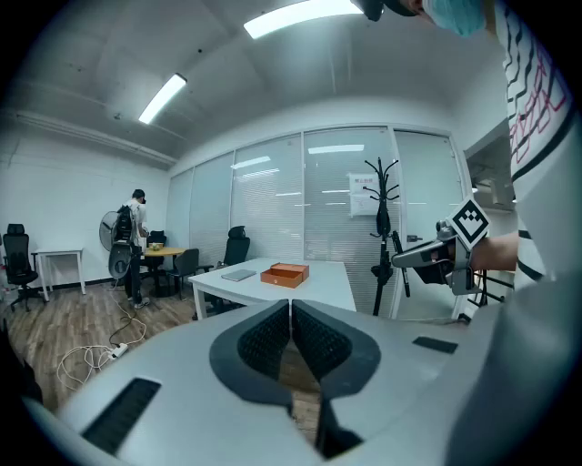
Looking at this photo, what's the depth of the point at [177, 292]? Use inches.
The depth is 78.0 inches.
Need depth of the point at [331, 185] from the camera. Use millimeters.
Somewhere near 1501 millimeters.
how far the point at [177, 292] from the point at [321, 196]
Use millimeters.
Estimated: 2896 millimeters.
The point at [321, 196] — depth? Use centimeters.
It's 153.8 centimeters away.
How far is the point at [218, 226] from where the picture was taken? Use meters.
It's about 2.029 meters away.
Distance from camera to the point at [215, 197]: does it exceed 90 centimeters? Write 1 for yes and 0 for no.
1
